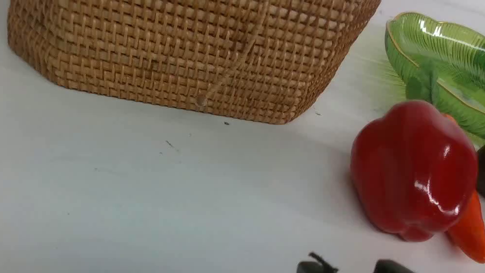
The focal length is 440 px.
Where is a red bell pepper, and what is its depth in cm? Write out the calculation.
Position in the image: (414, 168)
Edge pixels: (376, 119), (451, 226)
Apparent size = √((451 − 376)² + (226 − 119)²) = 131 px
True size ≈ 9.0 cm
Distance = focal length × true size ÷ apparent size = 440 × 9.0 ÷ 131 = 30.2 cm
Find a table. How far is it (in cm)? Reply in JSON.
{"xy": [57, 220], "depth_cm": 23.8}
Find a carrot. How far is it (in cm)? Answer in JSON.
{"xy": [469, 229], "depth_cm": 31.2}
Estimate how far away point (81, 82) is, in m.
0.32
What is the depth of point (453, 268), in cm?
32.9
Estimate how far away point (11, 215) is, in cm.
23.0
